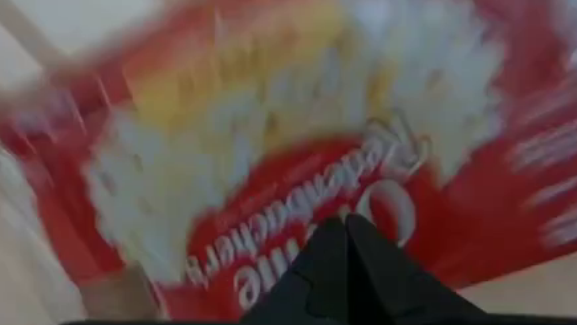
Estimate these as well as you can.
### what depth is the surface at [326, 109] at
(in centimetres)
approximately 11.8 cm

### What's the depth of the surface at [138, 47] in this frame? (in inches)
approximately 5.1 in

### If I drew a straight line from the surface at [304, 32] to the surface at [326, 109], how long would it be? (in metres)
approximately 0.022 m

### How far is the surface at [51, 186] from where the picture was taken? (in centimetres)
approximately 13.7 cm

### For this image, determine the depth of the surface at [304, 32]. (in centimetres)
approximately 11.8 cm

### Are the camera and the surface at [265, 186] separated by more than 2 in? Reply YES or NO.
YES

